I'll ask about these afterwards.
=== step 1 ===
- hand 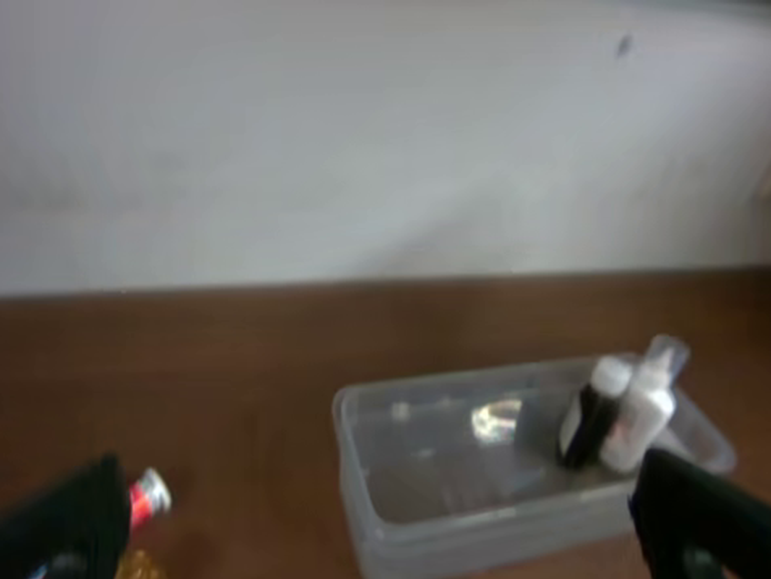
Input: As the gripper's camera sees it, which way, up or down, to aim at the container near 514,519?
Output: down
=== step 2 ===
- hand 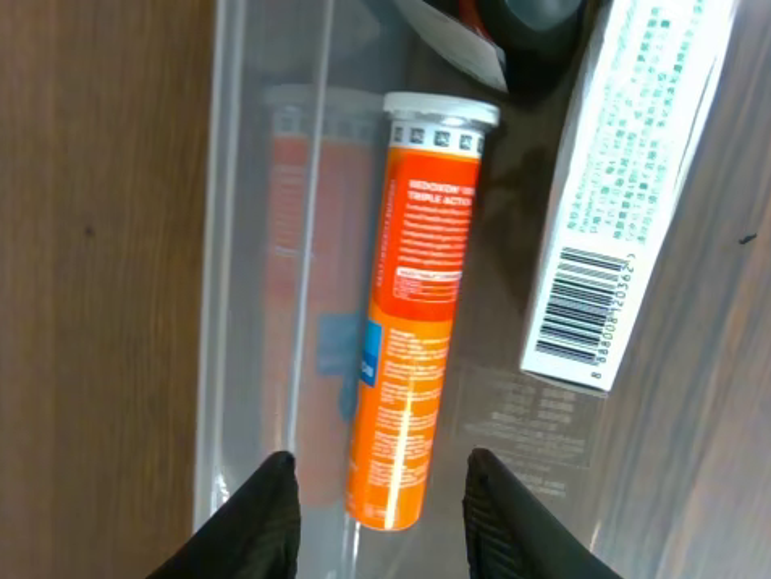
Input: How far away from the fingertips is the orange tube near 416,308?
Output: 6.8 centimeters
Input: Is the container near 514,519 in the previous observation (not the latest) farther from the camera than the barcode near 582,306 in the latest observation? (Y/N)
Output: Y
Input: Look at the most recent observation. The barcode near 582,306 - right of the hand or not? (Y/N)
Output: Y
